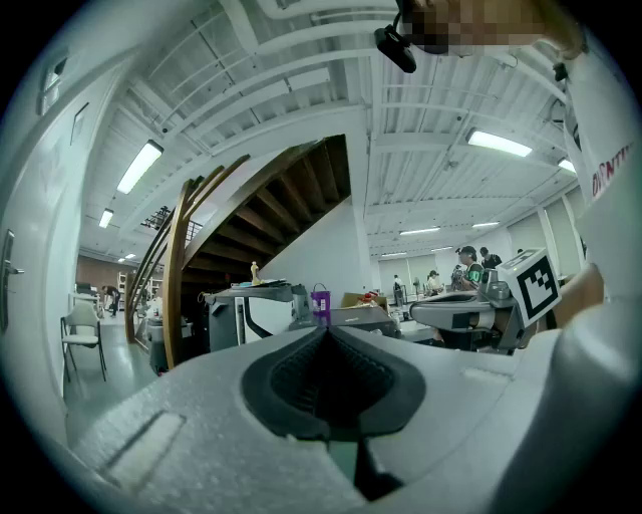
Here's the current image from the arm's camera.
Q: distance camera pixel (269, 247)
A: roughly 2.3 metres
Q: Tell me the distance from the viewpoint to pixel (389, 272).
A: roughly 4.2 metres
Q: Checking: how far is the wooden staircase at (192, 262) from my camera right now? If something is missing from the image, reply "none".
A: roughly 1.3 metres
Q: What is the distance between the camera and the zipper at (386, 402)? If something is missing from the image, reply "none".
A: none
